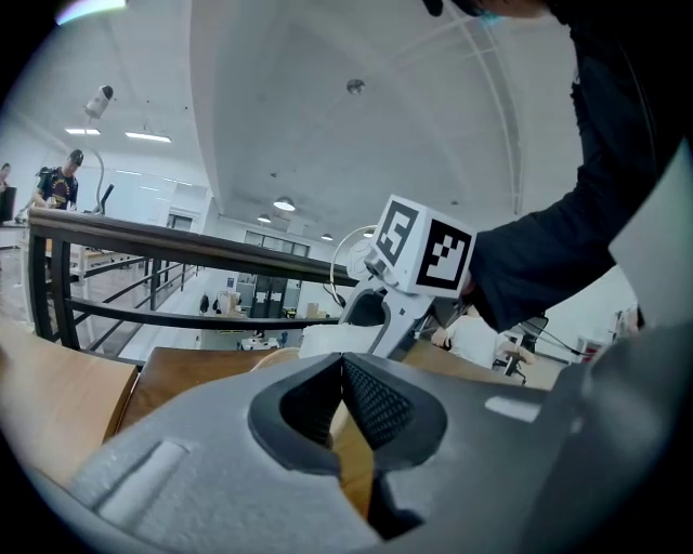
The distance between the lens and the spot at (423,232) is 0.12 metres.
The camera depth at the spot at (209,210) is 3.66 metres.
As for the spot at (306,174) and the spot at (253,267), the farther away is the spot at (306,174).
In this image, the depth of the spot at (299,132) is roughly 2.71 metres.
The spot at (276,137) sits 2.86 metres from the camera.
